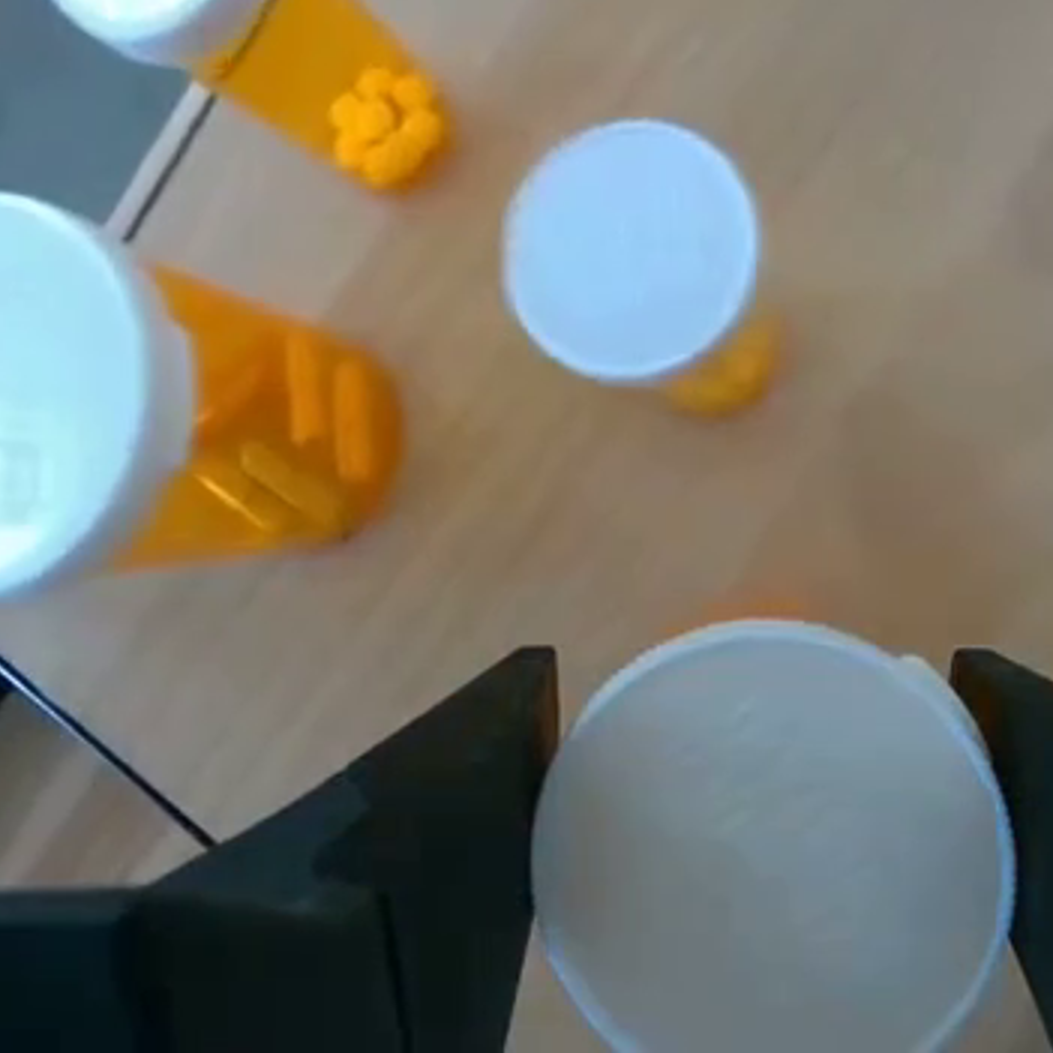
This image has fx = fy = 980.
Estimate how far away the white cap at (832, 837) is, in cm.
8.9
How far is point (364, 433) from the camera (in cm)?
15.9
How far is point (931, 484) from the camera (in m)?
0.15
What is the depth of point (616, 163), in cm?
10.2
